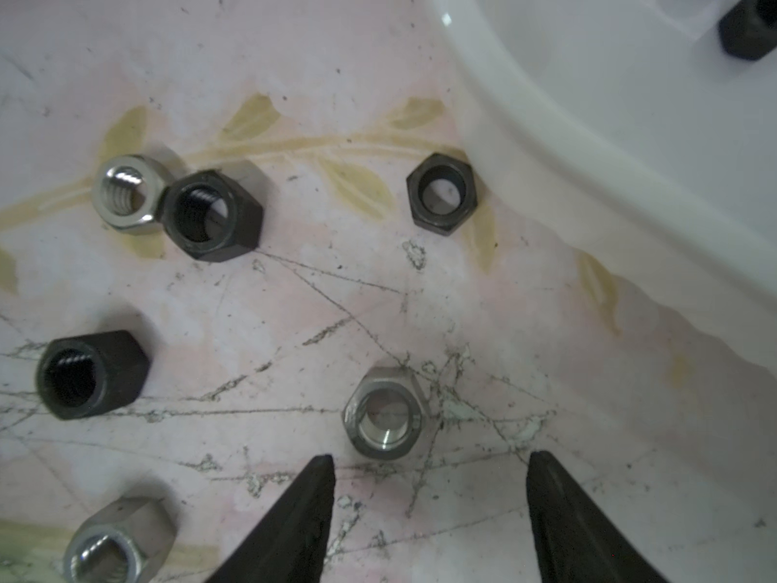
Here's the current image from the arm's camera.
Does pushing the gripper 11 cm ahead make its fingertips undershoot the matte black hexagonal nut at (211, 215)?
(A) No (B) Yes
A
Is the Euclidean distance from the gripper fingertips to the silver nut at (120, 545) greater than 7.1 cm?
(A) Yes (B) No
A
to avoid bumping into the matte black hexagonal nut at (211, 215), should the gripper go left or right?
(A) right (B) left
A
